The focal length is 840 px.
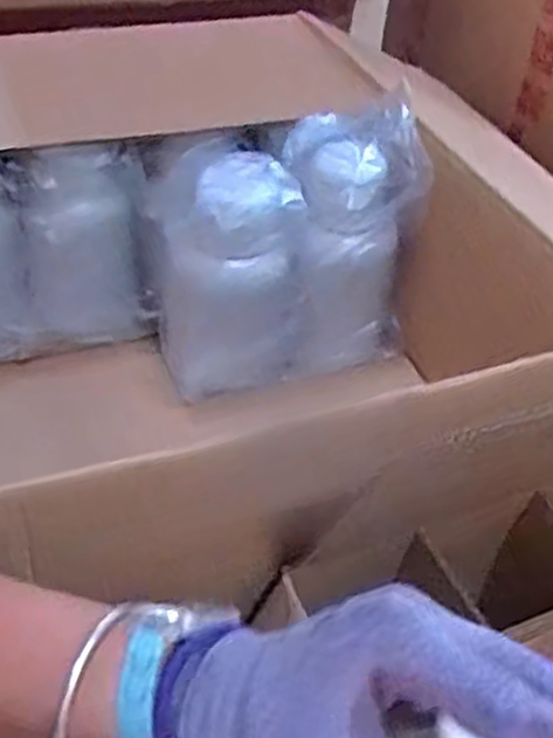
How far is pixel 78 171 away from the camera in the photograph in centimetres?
80.5

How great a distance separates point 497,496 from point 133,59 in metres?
0.690

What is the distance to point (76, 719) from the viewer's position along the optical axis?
31.5 cm

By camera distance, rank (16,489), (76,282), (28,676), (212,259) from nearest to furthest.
(28,676) → (16,489) → (212,259) → (76,282)

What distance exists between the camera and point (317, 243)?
0.821 m

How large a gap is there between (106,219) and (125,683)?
0.640 meters

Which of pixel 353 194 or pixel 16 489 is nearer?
pixel 16 489

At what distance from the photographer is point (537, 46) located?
44.19 inches

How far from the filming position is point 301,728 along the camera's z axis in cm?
27.0

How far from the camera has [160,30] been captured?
3.281ft

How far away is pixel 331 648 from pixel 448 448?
1.107 feet

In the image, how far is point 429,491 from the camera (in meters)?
0.620

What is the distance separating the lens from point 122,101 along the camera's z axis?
42.27 inches

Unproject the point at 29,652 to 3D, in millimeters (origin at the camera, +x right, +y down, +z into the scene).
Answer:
(-99, 113, 336)

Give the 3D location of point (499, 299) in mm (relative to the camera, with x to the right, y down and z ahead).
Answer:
(254, -79, 958)

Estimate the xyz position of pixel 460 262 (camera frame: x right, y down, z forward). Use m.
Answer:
(0.205, -0.119, 0.940)

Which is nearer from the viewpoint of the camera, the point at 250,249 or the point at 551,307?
the point at 250,249

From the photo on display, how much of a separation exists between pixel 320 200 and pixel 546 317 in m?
0.317

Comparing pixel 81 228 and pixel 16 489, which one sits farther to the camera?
pixel 81 228

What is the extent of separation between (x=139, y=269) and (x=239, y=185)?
20.9 centimetres

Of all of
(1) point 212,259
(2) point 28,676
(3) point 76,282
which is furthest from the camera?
(3) point 76,282

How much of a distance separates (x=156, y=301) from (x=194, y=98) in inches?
12.93

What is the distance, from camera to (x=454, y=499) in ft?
2.082
